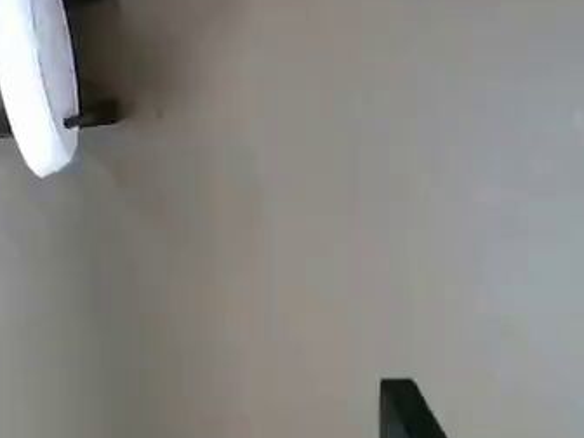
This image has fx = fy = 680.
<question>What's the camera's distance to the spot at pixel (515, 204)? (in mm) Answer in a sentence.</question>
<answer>The depth is 627 mm.</answer>
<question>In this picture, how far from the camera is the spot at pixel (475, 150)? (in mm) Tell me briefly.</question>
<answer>Estimated at 613 mm.</answer>
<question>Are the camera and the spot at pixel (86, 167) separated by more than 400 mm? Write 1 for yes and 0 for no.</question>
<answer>1</answer>
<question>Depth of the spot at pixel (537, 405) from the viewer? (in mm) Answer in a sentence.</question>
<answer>It's roughly 672 mm from the lens.</answer>
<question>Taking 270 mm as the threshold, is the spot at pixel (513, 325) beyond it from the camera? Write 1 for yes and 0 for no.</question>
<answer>1</answer>
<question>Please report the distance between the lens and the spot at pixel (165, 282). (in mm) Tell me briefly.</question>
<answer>Approximately 622 mm.</answer>
